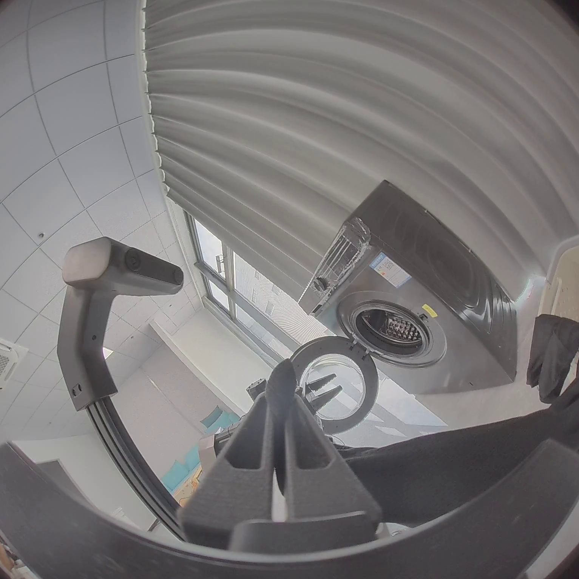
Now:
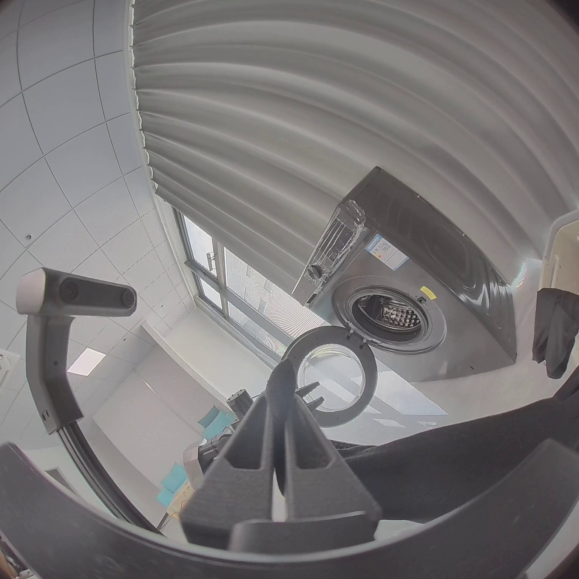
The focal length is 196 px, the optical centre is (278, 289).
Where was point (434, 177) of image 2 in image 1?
[443, 191]
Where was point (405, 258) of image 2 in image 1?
[408, 277]
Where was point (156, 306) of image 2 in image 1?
[165, 306]
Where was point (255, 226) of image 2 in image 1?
[264, 233]
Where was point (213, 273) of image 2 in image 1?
[222, 275]
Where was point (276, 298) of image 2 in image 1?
[283, 303]
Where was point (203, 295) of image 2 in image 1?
[211, 296]
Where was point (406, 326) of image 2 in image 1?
[409, 339]
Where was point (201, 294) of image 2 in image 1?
[209, 295]
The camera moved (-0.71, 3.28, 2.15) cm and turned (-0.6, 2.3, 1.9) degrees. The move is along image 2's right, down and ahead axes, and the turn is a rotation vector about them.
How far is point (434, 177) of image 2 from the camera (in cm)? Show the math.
Match in image 1: (443, 191)
Lens distortion: too large to triangulate
Estimated depth ≈ 59.0 cm
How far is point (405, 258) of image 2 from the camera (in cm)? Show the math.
Match in image 1: (408, 277)
Lens distortion: too large to triangulate
Estimated depth ≈ 46.9 cm
